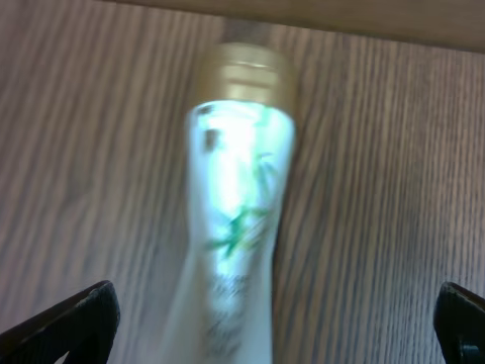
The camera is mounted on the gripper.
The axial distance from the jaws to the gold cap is 67 mm.
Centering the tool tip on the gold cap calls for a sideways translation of 12 mm left.
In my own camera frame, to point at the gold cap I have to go up.
